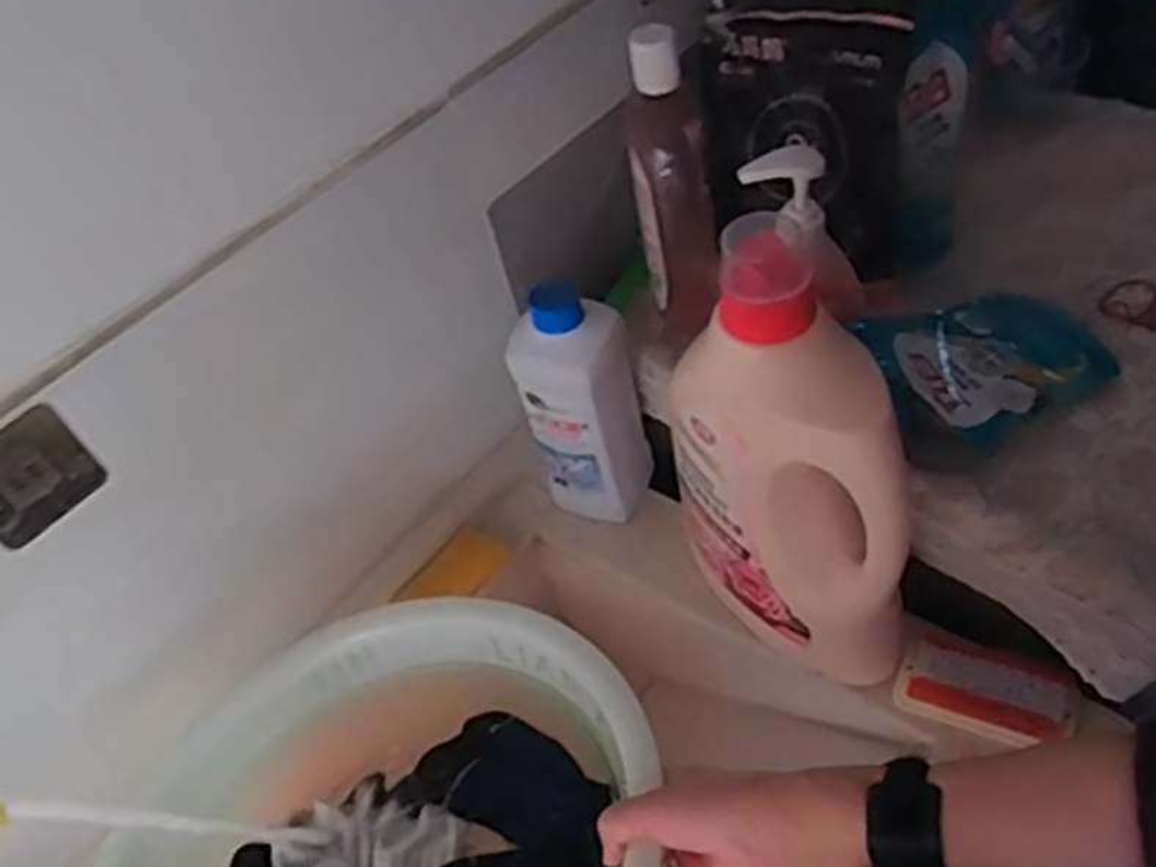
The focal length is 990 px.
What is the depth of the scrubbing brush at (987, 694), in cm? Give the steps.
Edge pixels: (900, 666), (1079, 721)
Physical span parallel to the image plane ≈ 14.5 cm
Span in the image = √((1079 − 900)² + (721 − 666)²) = 187 px
Depth = focal length × physical span ÷ span in the image = 990 × 14.5 ÷ 187 = 76.8 cm
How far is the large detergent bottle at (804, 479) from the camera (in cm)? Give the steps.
Edge pixels: (759, 214), (824, 676)
Physical span parallel to the image plane ≈ 32.9 cm
Span in the image = √((824 − 759)² + (676 − 214)²) = 467 px
Depth = focal length × physical span ÷ span in the image = 990 × 32.9 ÷ 467 = 69.7 cm
